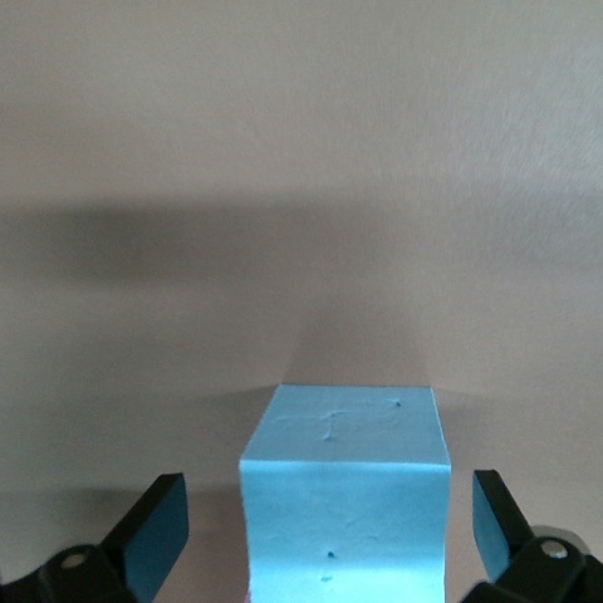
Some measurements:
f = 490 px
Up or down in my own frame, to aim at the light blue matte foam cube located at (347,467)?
up
